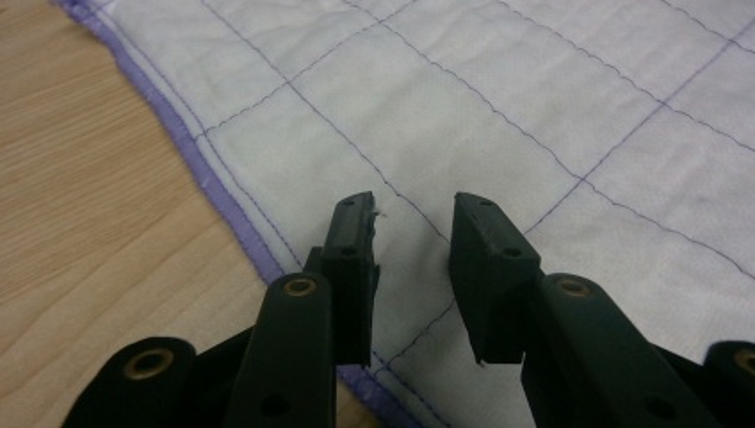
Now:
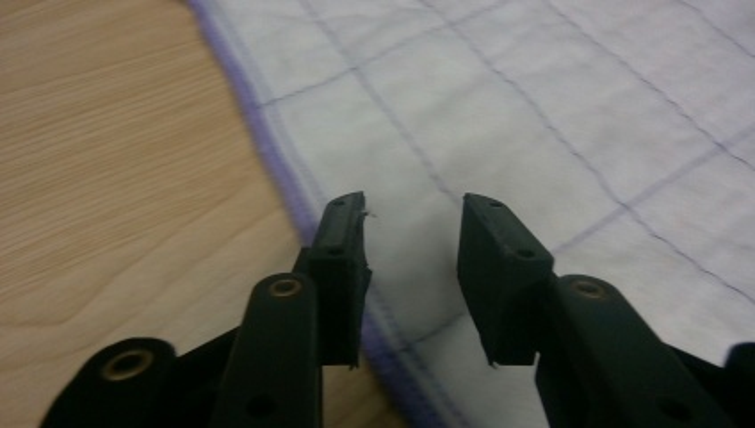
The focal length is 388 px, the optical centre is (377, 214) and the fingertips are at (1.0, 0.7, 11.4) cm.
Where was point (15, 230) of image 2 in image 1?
out of view
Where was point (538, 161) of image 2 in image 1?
[489, 148]
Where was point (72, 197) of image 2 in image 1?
out of view
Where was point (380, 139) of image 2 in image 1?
[325, 153]
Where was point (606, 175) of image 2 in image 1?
[558, 151]
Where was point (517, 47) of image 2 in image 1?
[450, 35]
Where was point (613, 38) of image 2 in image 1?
[543, 11]
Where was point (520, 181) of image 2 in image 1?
[474, 171]
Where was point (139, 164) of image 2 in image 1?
[66, 197]
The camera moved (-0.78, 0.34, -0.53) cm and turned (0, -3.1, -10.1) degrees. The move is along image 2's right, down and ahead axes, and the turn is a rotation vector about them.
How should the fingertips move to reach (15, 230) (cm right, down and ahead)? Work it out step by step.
Match in image 1: out of view, so can't triangulate
Estimated depth ~ 12.3 cm
Right of the camera = (x - centre x) * depth / focal length = (15 - 377) * 12.3 / 388 = -11.5 cm
Down from the camera = (y - centre y) * depth / focal length = (230 - 214) * 12.3 / 388 = 0.5 cm
From the fingertips = (right, down, depth) - fingertips = (-11.5, 0.5, 12.3) - (1.0, 0.7, 11.4) = (-12.5, -0.2, 0.9) cm
Between the fingers? no
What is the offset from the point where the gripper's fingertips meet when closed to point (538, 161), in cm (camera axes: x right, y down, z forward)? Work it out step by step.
Match in image 1: (489, 148)
Lens distortion: small
Corrected for the turn = (489, 148) rotated by (0, 3.1, 10.1) degrees = (522, 170)
Shift in x = 522 - 538 = -16 px
Pixels from centre = 522 - 377 = 145 px
Depth = (focal length * move right - pixels from centre * move ahead) / shift = (388 * (-0.78) - 145 * (-0.53)) / (-16) = (-302.64 - (-76.85)) / (-16) = -225.79 / (-16) = 14.1 cm
Right of the camera = (x - centre x) * depth / focal length = (538 - 377) * 14.1 / 388 = 5.9 cm
Down from the camera = (y - centre y) * depth / focal length = (161 - 214) * 14.1 / 388 = -1.9 cm
From the fingertips = (right, down, depth) - fingertips = (5.9, -1.9, 14.1) - (1.0, 0.7, 11.4) = (4.9, -2.6, 2.7) cm
Between the fingers? no
